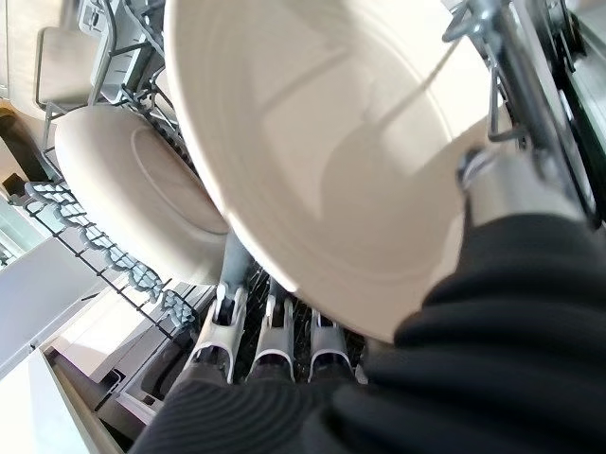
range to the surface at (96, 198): 17.5 cm.
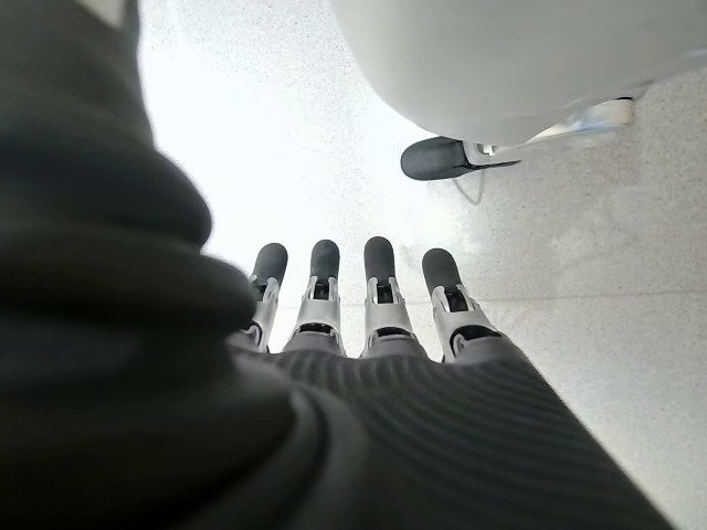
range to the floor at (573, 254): 46.0 cm.
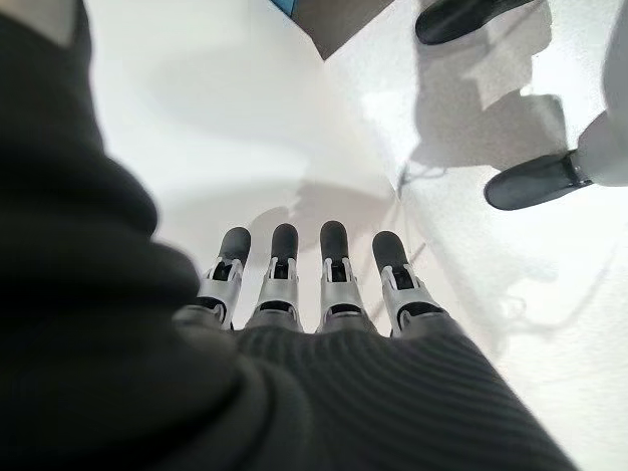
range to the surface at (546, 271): 47.2 cm.
